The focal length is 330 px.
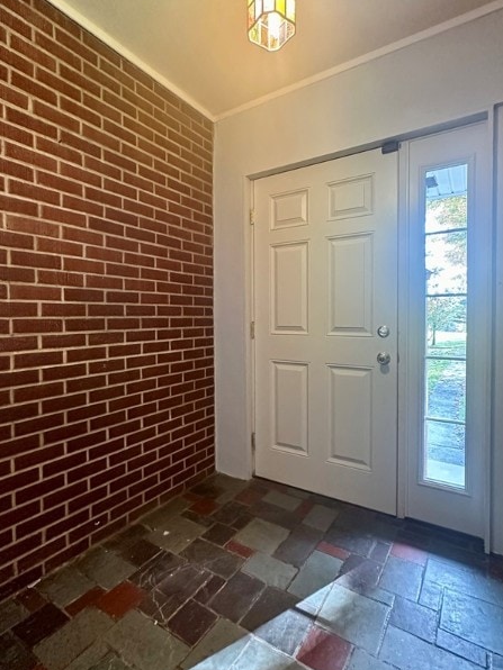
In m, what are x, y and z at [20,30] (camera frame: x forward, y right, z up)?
(1.30, -0.94, 1.25)

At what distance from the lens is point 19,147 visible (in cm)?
132

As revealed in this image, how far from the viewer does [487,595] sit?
1.37 metres

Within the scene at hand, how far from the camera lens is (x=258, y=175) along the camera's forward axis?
2.21 meters

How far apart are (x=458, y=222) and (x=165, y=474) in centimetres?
215

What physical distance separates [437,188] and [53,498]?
2.38m

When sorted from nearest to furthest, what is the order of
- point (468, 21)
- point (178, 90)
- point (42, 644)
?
point (42, 644), point (468, 21), point (178, 90)

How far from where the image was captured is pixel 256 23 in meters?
1.06

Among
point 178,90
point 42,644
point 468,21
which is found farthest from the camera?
point 178,90

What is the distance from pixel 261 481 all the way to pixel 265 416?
17.2 inches

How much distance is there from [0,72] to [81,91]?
1.14 ft

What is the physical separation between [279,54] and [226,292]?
140 centimetres

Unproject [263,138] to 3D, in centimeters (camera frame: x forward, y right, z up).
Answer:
(212, 8, 129)

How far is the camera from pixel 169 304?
2.04 m

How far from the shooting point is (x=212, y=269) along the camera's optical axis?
7.78ft

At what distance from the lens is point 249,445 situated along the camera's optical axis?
2.33 metres

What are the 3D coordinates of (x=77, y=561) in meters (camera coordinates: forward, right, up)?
(1.56, -0.80, -1.04)

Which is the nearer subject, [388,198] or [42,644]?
[42,644]

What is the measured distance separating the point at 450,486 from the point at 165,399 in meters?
1.62

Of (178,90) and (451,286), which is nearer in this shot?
(451,286)

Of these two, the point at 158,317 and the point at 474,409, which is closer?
the point at 474,409

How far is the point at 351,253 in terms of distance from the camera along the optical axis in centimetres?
194

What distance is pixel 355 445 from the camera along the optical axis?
78.9 inches
